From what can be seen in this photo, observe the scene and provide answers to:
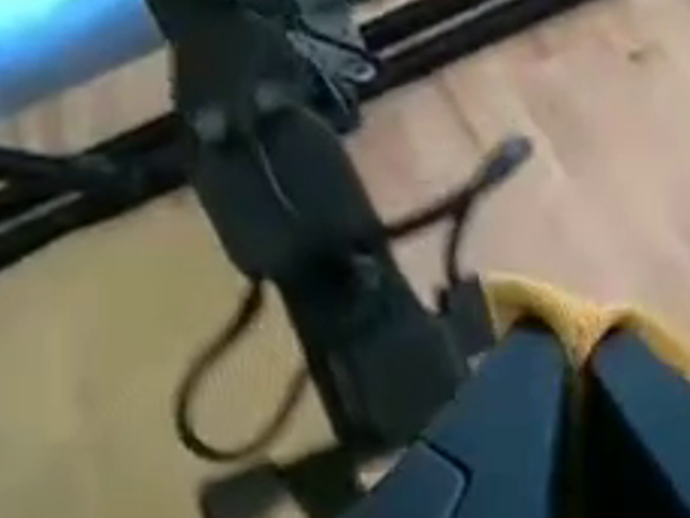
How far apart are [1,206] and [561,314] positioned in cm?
82.2

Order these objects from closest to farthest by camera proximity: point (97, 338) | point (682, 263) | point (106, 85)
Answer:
1. point (682, 263)
2. point (97, 338)
3. point (106, 85)

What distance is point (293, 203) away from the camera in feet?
1.235

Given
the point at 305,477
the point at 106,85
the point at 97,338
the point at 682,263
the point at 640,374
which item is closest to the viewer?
the point at 640,374

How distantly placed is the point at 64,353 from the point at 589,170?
0.408 meters

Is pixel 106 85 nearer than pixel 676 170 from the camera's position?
No

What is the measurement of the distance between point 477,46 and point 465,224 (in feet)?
0.614

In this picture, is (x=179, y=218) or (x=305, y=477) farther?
(x=179, y=218)

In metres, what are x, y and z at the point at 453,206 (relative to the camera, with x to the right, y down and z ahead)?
(0.080, -0.039, 0.706)

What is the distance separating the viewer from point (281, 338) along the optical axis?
69.3cm

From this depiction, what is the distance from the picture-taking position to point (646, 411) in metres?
0.080

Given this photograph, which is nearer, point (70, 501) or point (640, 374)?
point (640, 374)

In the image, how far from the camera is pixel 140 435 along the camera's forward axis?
69.0cm

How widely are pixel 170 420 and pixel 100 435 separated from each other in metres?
0.051

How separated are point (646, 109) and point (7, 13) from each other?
2258mm

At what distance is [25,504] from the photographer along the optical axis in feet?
2.255

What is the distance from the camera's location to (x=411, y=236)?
2.326 ft

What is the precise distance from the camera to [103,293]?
780mm

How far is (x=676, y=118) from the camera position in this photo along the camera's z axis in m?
0.687

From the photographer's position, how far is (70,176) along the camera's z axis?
31.70 inches

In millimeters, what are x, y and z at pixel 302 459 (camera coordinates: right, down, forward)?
(-16, 82, 415)

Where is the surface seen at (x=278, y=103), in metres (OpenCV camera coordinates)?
(-0.026, -0.064, 0.403)
